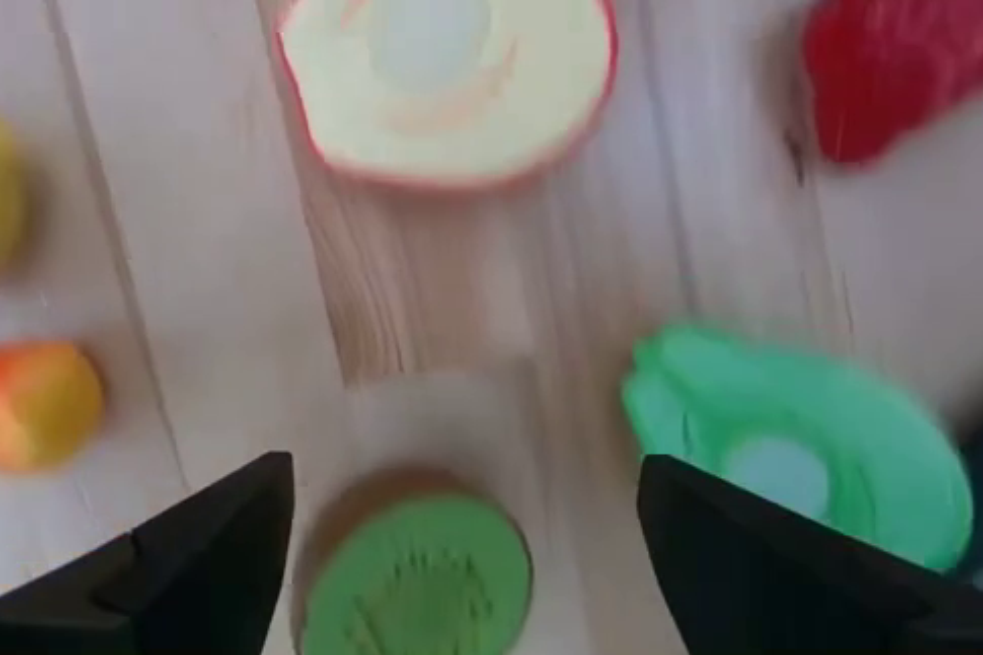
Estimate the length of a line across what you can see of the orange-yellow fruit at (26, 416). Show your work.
True size ≈ 2.7 cm
Endpoints: (9, 345), (40, 469)
Size in pixels = sqrt((40 - 9)^2 + (469 - 345)^2) = 128 px
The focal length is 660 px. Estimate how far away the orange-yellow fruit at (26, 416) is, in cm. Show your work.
Distance = focal length * true size / size in pixels = 660 * 2.7 / 128 = 13.9 cm
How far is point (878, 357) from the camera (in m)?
0.136
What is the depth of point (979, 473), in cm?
13.6
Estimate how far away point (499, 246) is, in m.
0.141
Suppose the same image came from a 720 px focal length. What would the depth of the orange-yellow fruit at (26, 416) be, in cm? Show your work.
Distance = focal length * true size / size in pixels = 720 * 2.7 / 128 = 15.2 cm
